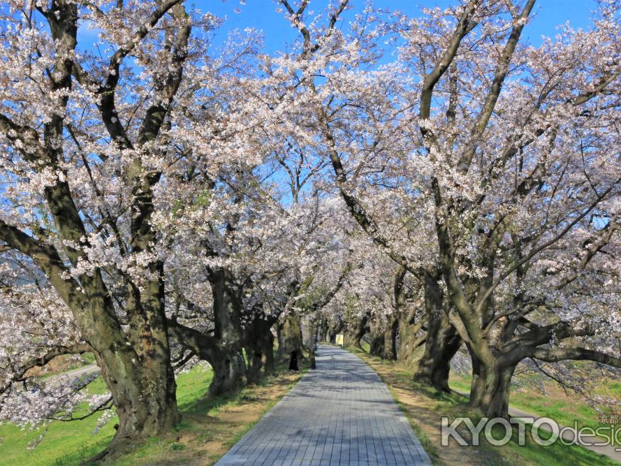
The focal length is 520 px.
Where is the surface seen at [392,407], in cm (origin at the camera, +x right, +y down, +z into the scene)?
(218, 461, 1361)

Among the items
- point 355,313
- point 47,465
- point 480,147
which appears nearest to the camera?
point 480,147

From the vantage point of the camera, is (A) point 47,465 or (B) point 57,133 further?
(A) point 47,465

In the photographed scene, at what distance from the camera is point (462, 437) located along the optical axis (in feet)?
32.1

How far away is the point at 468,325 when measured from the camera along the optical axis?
11481 mm

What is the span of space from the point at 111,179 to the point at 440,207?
6730mm

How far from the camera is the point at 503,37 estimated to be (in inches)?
495

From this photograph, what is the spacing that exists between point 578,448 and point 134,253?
16.9m

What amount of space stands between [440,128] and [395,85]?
92.9 inches

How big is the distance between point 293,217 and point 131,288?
5592 millimetres

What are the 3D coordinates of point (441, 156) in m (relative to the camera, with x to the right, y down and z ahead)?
(2.57, -1.50, 10.12)

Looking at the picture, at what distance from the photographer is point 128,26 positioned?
9590 millimetres

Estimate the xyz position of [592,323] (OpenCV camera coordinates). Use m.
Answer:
(5.23, 1.67, 9.50)

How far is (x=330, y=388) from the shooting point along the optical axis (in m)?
17.9

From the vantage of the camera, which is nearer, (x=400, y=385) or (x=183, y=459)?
(x=183, y=459)

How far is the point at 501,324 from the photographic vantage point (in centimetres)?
1800

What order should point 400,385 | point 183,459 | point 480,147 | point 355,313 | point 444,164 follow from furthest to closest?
point 355,313
point 400,385
point 480,147
point 444,164
point 183,459

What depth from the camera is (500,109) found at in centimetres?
1297

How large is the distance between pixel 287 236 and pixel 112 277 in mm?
5557

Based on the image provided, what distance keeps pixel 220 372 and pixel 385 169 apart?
300 inches

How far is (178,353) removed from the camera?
733 inches

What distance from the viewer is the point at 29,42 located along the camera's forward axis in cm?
797
